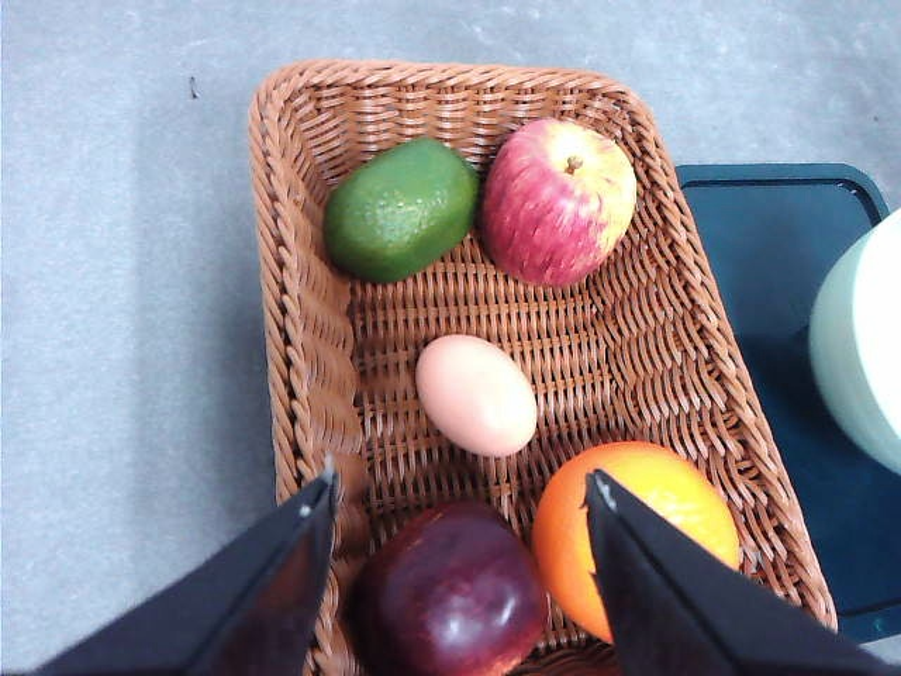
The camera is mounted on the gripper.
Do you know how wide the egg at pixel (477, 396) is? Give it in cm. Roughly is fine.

4 cm

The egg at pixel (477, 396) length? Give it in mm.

60 mm

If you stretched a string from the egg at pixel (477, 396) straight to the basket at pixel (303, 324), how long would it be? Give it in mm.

76 mm

